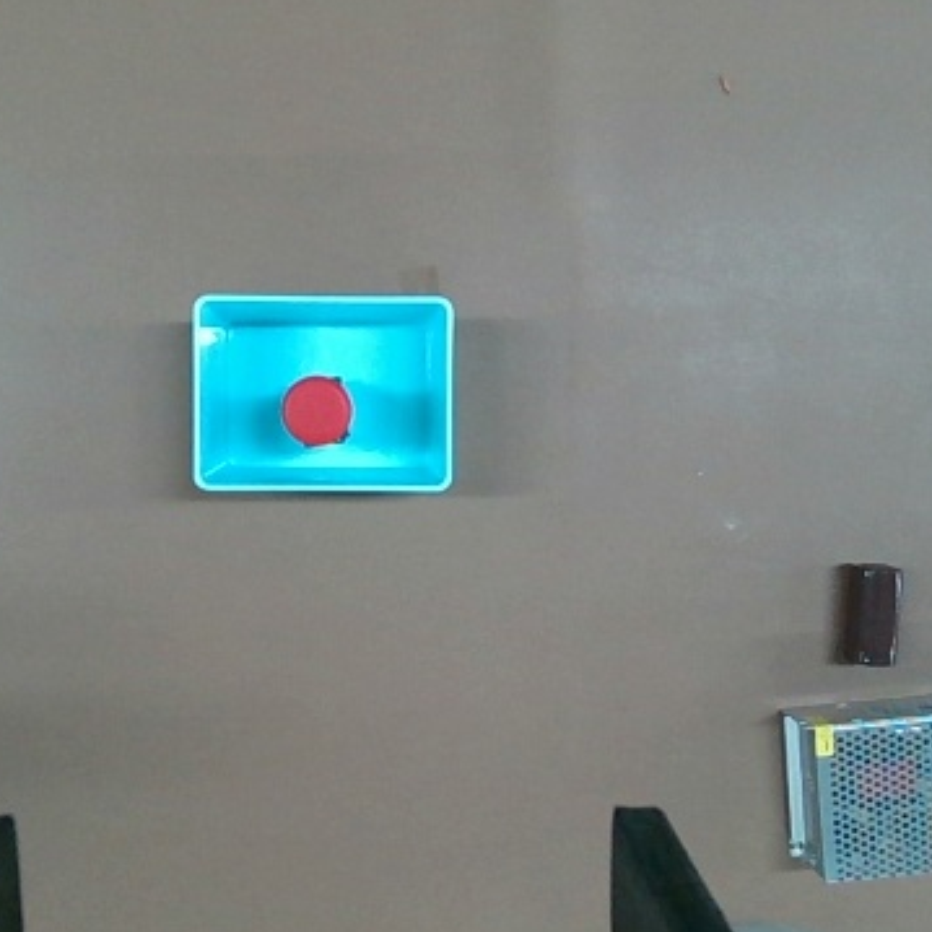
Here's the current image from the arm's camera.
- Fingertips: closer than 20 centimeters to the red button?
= no
